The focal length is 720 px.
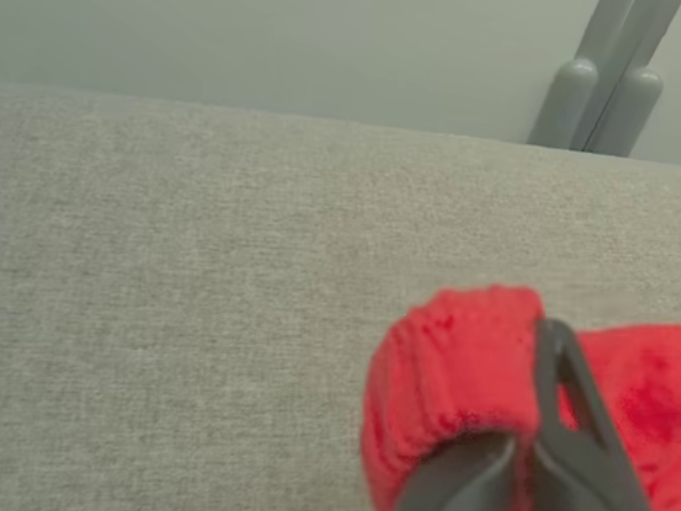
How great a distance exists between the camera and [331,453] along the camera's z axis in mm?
213

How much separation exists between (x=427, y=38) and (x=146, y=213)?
0.407 meters

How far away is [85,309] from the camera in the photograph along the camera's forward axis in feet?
0.781

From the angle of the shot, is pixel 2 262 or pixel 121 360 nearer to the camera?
pixel 121 360

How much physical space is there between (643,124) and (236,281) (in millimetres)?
567

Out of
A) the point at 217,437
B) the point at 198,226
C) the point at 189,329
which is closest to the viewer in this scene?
the point at 217,437

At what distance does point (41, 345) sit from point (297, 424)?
77mm

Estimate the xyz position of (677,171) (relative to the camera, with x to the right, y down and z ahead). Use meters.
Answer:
(0.187, -0.049, 0.375)

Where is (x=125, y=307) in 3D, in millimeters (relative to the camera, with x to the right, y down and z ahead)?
(-65, 17, 241)

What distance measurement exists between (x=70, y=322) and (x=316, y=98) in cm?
45.4

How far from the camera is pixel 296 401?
0.223 metres

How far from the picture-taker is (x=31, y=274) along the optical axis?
0.805ft

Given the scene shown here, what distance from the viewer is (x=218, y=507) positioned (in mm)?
199

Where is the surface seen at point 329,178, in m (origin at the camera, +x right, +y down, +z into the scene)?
(-0.003, -0.031, 0.303)

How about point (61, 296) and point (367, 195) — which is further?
point (367, 195)

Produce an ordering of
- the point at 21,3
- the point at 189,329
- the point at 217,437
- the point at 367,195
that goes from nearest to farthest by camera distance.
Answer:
the point at 217,437 < the point at 189,329 < the point at 367,195 < the point at 21,3

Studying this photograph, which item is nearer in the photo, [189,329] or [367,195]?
[189,329]

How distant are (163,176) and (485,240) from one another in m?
0.124

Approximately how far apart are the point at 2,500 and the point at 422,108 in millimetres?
537

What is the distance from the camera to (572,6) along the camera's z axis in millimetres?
591

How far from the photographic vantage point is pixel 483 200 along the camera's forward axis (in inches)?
12.11

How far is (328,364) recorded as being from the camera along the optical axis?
9.20 inches

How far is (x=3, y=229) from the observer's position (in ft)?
0.845
